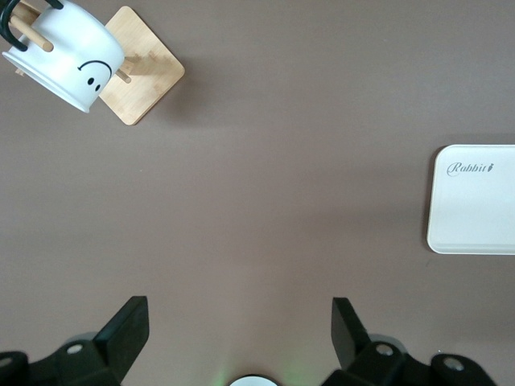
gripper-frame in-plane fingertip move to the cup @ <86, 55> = left: 0.18 meters / up: 0.20 meters
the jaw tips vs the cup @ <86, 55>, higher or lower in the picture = lower
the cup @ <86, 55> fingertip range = 0.33 meters
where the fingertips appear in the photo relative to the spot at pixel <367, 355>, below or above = above
